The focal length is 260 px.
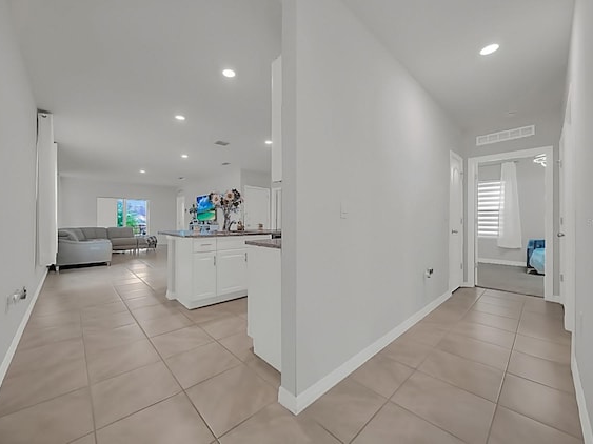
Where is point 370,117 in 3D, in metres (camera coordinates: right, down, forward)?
(0.59, -0.84, 2.09)

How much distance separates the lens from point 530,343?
2.34 metres

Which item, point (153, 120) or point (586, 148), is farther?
point (153, 120)

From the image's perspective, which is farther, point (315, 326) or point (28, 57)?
point (28, 57)

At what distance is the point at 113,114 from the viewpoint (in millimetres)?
3684

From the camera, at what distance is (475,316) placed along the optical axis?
298 cm

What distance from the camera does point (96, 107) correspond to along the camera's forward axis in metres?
3.47

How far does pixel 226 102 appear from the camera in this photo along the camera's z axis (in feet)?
11.1

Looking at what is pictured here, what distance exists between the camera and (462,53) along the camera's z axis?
2.40 m

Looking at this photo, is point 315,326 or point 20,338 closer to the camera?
point 315,326

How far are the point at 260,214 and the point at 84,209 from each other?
6860 mm

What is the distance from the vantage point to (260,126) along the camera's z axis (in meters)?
4.32

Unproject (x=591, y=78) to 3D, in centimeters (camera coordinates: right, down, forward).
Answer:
(142, -69, 129)

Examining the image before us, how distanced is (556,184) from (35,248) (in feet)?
22.6

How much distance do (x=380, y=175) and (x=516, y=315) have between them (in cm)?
247

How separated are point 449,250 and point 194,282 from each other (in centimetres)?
343

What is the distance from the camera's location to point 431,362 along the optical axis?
2.01m

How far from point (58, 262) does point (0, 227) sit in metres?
4.94

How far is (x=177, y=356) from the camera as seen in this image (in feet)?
6.75

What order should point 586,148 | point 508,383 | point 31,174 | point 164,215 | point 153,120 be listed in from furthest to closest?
point 164,215 → point 153,120 → point 31,174 → point 508,383 → point 586,148

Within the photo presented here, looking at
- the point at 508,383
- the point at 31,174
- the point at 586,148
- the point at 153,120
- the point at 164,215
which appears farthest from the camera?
the point at 164,215

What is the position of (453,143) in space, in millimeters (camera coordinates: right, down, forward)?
(2307, -1155, 3872)

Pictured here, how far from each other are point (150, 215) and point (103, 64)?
31.2 ft
